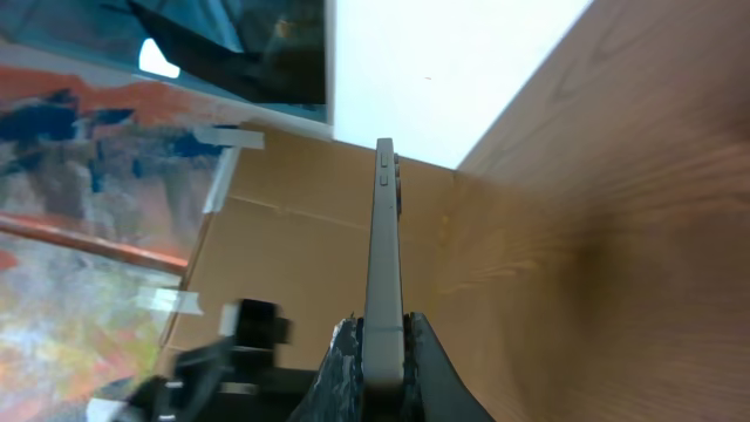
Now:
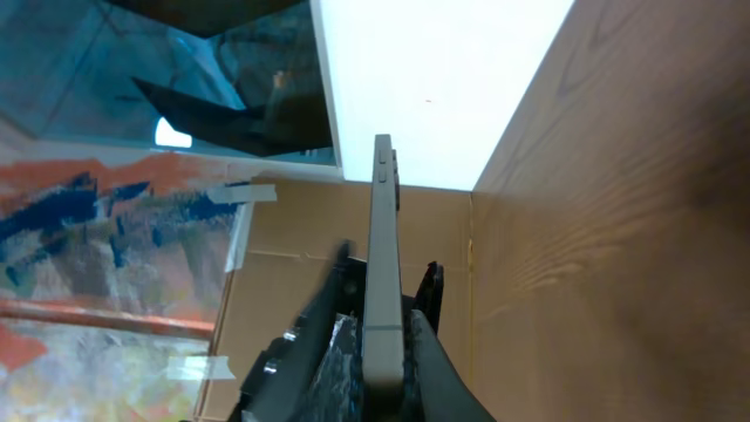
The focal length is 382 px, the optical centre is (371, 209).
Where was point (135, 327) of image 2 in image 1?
[108, 253]
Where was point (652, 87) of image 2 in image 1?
[634, 117]
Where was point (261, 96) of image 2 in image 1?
[260, 41]
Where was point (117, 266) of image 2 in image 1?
[94, 191]
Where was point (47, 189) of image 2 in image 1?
[23, 99]
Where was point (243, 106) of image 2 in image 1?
[241, 48]
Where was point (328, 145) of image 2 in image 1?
[322, 103]
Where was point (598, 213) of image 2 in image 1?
[562, 221]
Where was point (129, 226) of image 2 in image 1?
[109, 152]
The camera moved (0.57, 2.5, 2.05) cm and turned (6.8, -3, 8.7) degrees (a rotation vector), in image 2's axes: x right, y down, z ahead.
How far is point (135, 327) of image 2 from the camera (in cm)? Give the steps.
Same point in image 1: (108, 253)
Lens distortion: small
Corrected for the turn = (108, 253) rotated by (-6.8, 3, -8.7) degrees = (143, 335)
Disparity in x = 143 − 135 = 8 px, too small to triangulate
Depth ≈ 87.9 cm
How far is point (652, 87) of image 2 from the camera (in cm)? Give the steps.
Same point in image 1: (634, 117)
Lens distortion: small
Corrected for the turn = (634, 117) rotated by (-6.8, 3, -8.7) degrees = (643, 121)
Disparity in y = 121 − 87 = 34 px
Pixels from centre = 121 − 209 = -88 px
Depth = (focal length × move down − pixels from centre × move ahead) ÷ disparity = (382 × 2.5 − (-88) × 2.05) ÷ 34 = (955 − (-180.4)) ÷ 34 = 1135.4 ÷ 34 = 33.4 cm
